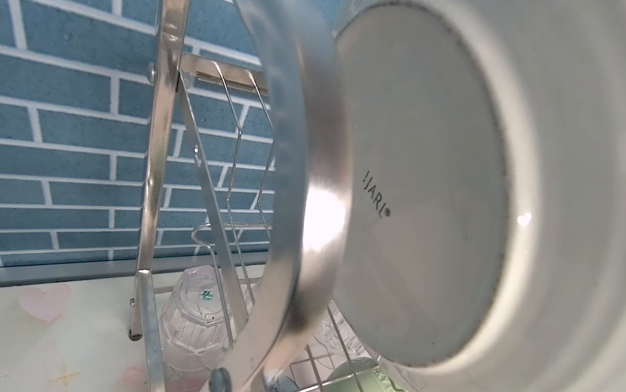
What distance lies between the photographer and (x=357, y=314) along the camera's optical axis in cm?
16.0

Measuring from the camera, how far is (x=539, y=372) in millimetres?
90

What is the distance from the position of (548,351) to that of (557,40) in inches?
2.82

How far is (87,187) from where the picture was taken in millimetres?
350

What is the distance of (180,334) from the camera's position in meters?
0.305

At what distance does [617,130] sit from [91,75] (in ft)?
1.098

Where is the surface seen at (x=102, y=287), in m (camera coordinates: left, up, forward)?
(0.282, -0.113, 0.397)

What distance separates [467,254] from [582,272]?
27 millimetres

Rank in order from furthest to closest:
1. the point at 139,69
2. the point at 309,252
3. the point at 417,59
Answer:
1. the point at 139,69
2. the point at 417,59
3. the point at 309,252

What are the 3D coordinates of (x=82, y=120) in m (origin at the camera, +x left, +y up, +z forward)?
(0.216, 0.064, 0.300)

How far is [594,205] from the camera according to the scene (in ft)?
0.257

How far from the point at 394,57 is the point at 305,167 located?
75 millimetres

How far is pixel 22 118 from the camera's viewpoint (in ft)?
0.913

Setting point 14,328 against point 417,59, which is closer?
point 417,59

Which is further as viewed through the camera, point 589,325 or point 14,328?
point 14,328

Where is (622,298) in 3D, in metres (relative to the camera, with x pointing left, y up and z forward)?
(-0.070, -0.022, 0.076)

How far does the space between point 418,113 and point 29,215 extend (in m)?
0.424

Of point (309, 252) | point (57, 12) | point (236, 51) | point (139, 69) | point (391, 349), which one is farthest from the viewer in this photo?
point (236, 51)

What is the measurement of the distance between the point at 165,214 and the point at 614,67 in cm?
44.1

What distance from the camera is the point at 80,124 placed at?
30.2 centimetres

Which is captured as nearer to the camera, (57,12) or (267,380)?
(267,380)

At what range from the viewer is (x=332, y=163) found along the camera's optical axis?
0.211 ft

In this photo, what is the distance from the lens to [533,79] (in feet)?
0.282
